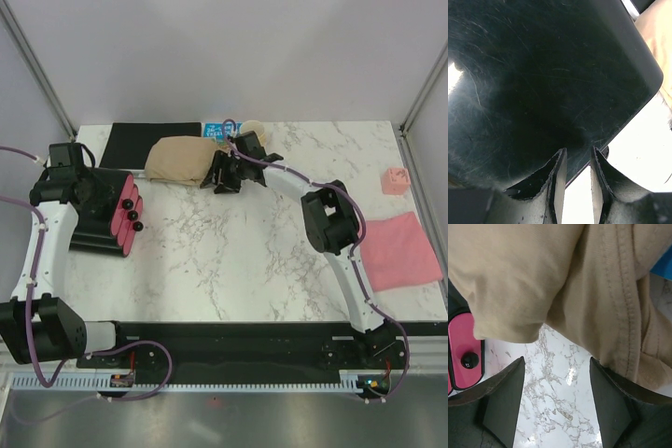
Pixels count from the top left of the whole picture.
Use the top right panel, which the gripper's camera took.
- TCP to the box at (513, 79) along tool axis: 2.2cm
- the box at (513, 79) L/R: Left
